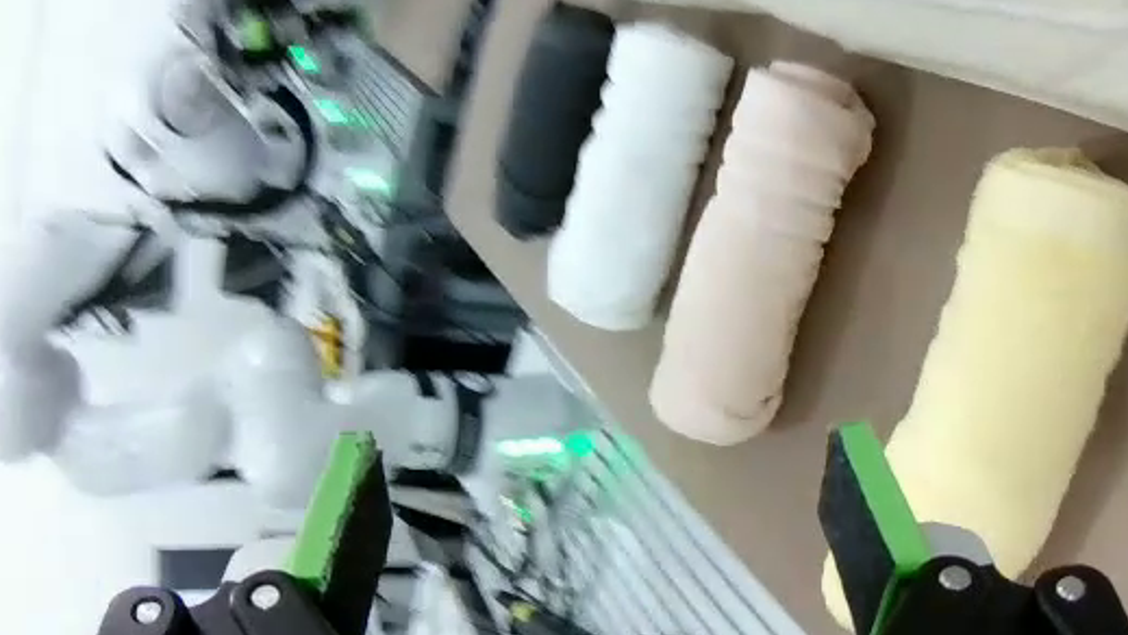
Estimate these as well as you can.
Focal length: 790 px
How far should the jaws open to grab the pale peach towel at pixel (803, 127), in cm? 6.8 cm.
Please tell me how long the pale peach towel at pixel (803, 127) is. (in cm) 21.2 cm.
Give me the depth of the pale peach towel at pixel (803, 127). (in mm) 391 mm.
